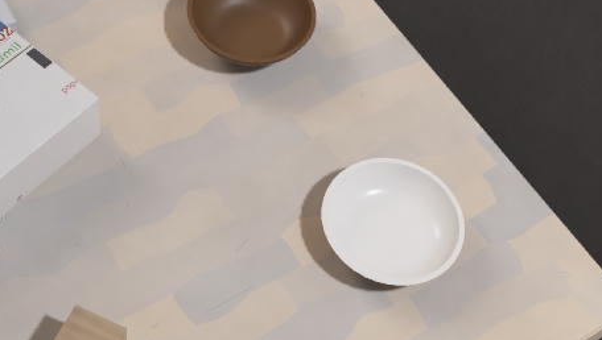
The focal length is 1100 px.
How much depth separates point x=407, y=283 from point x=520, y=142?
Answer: 67.3 cm
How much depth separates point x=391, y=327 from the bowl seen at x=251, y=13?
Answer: 9.9 cm
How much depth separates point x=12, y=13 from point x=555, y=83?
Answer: 49.1 cm
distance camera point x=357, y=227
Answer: 62.5 cm
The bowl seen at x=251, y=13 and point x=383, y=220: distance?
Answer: 16.6 cm
